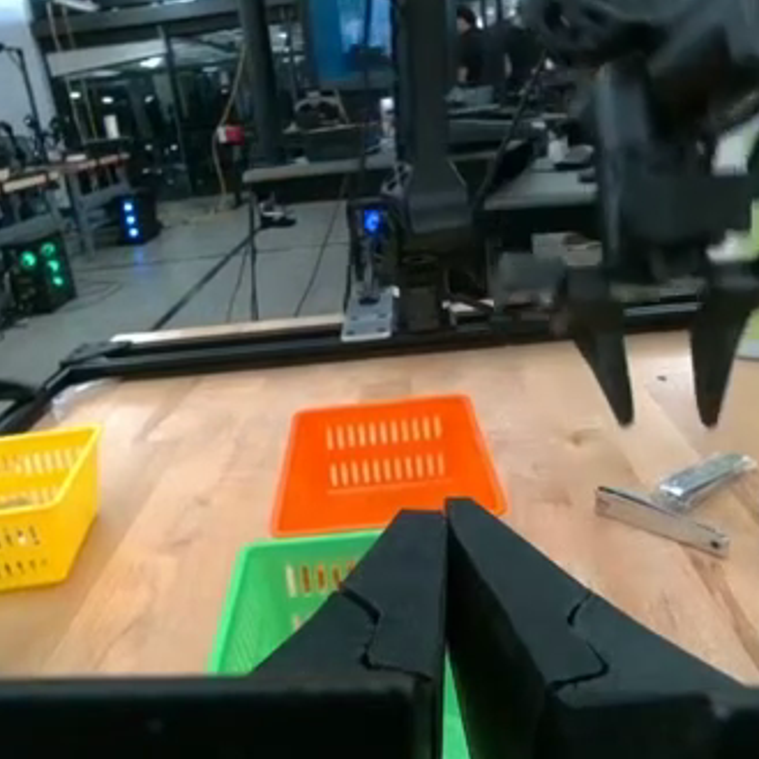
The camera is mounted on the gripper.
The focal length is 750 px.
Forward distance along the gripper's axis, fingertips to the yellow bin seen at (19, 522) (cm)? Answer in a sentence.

The yellow bin seen at (19, 522) is 26.0cm ahead.

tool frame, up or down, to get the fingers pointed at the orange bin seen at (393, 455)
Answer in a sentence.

The gripper should go down.

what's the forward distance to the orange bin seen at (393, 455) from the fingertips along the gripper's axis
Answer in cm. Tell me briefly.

About 34.9cm.

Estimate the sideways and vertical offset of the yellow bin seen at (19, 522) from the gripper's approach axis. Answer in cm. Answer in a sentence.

Shift 20.3cm to the left and 14.9cm down.

